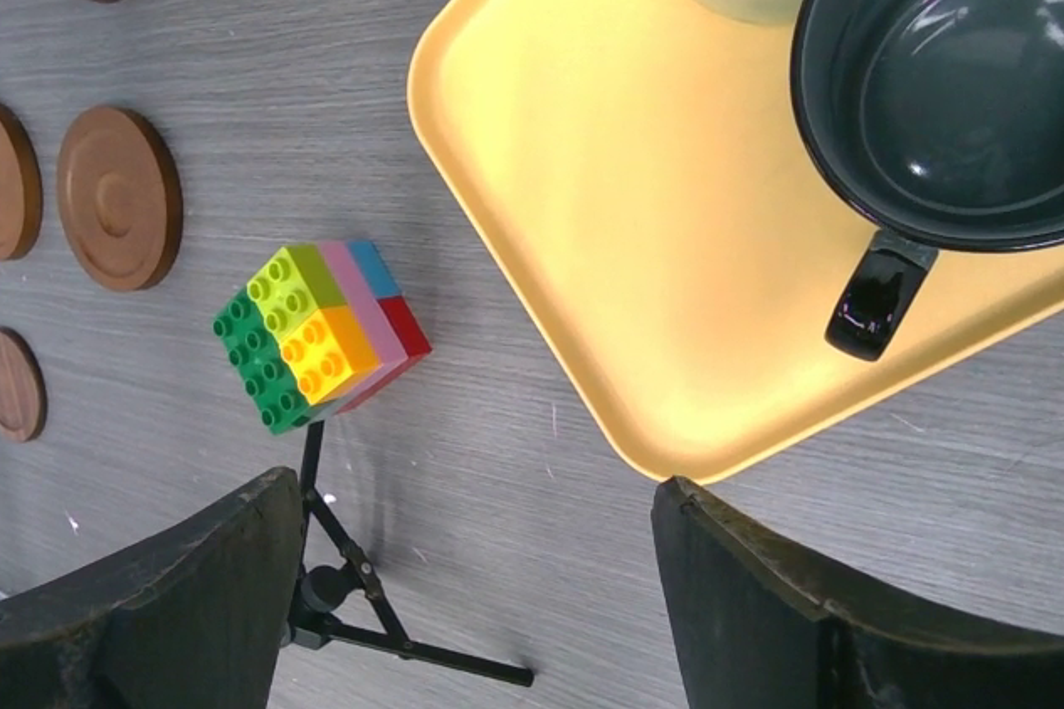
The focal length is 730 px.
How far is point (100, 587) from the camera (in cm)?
8.4
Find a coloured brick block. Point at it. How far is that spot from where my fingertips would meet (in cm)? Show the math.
Where the fingertips would meet: at (475, 487), depth: about 14.9 cm
Coloured brick block: at (293, 288), depth: about 31.3 cm
Forward = object depth - fingertip depth = 31.3 - 14.9 = 16.4 cm
Right of the fingertips: about -8.2 cm
Down from the fingertips: about -6.6 cm
Distance = sqrt(forward^2 + right^2 + down^2) = sqrt(16.4^2 + (-8.2)^2 + (-6.6)^2) = 19.5 cm
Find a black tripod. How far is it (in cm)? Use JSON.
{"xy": [328, 583], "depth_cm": 34.3}
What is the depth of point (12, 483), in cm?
59.8
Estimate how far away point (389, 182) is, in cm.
34.6
